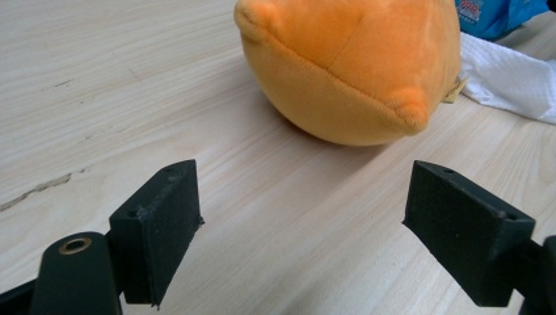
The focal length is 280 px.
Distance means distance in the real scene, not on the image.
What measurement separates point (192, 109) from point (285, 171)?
0.264 ft

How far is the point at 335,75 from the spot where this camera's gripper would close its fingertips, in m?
0.051

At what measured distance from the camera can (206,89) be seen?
214 mm

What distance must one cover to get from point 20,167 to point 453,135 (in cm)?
28.6

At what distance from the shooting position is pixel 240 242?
14.7 cm

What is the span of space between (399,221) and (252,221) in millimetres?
86

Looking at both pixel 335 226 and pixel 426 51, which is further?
pixel 335 226

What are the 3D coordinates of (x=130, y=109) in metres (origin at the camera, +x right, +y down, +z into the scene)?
(-0.100, -0.032, 0.193)

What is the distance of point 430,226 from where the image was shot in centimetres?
8.6

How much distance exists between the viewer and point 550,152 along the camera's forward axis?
0.219m

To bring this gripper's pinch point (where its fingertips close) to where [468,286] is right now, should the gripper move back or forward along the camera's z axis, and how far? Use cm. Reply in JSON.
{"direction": "back", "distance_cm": 4.1}

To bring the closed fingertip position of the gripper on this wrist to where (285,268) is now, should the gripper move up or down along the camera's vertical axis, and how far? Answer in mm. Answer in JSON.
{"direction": "down", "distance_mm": 49}

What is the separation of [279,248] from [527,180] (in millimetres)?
185

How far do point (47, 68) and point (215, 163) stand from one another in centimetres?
15.1

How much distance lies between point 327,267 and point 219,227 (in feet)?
0.195

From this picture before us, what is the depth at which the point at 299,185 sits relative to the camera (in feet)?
0.566

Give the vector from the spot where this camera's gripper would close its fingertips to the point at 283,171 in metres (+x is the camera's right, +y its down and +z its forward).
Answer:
(-0.006, 0.002, 0.065)

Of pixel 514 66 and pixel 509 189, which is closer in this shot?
pixel 509 189

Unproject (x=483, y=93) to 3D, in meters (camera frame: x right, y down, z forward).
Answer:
(0.181, -0.055, 0.246)

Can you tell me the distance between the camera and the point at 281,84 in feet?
0.489

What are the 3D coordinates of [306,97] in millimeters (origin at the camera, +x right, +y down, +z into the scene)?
(15, -31, 147)

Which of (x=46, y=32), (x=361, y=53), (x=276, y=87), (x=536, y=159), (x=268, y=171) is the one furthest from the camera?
(x=46, y=32)

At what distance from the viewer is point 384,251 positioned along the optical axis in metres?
0.154

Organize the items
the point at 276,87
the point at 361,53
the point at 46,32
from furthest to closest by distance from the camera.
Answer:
the point at 46,32
the point at 276,87
the point at 361,53

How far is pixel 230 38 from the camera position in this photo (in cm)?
25.9

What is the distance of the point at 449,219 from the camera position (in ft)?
0.257
